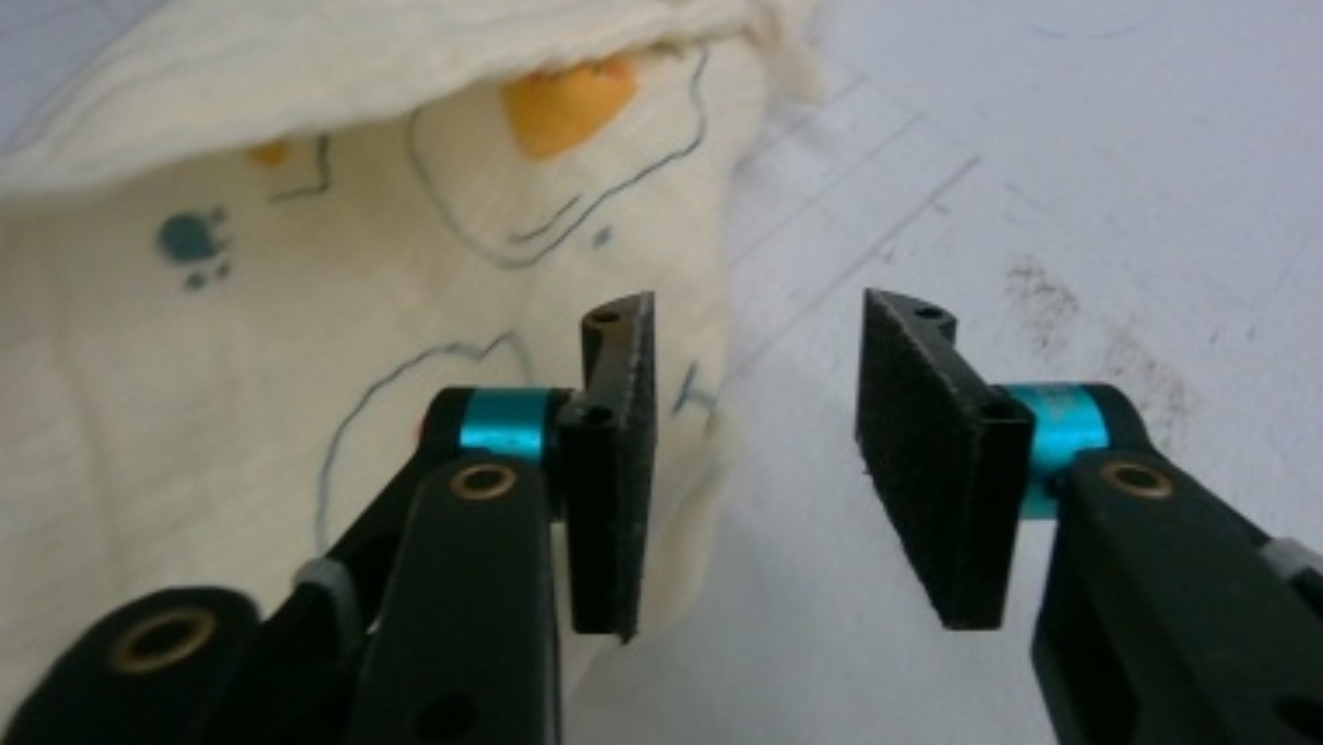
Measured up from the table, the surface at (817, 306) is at zero inches.
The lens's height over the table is five inches.
